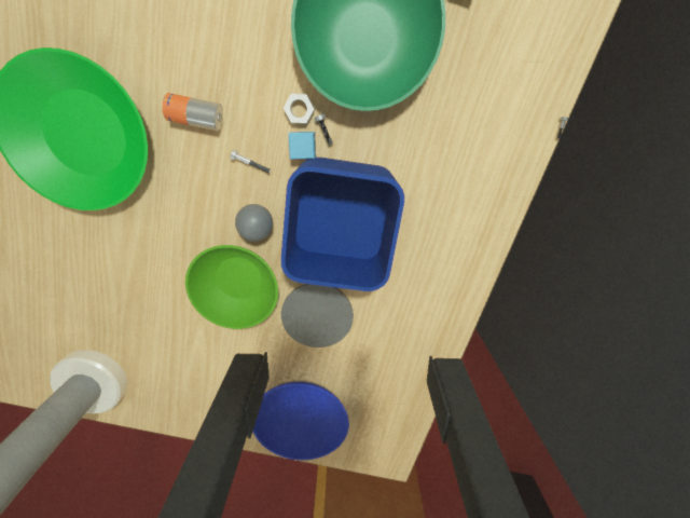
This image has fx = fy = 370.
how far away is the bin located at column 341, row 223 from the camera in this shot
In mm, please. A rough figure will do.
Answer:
~413 millimetres.
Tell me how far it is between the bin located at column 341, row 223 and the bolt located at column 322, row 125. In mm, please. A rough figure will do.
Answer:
~105 millimetres.
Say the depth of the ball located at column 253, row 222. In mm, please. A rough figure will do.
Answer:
~377 millimetres.
